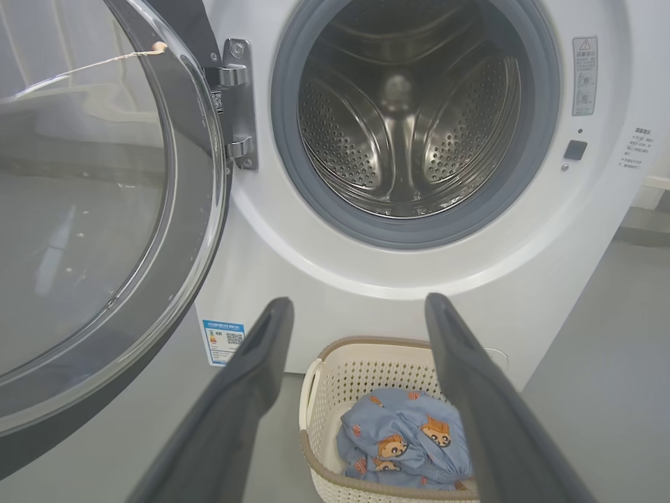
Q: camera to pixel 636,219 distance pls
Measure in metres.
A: 1.151 metres
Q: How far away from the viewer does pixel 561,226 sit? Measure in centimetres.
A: 41.3 centimetres
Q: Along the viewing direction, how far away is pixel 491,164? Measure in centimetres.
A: 40.9 centimetres
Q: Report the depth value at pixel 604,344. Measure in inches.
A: 28.6 inches
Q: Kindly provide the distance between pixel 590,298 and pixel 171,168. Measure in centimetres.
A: 101.1 centimetres
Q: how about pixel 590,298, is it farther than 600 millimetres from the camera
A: Yes
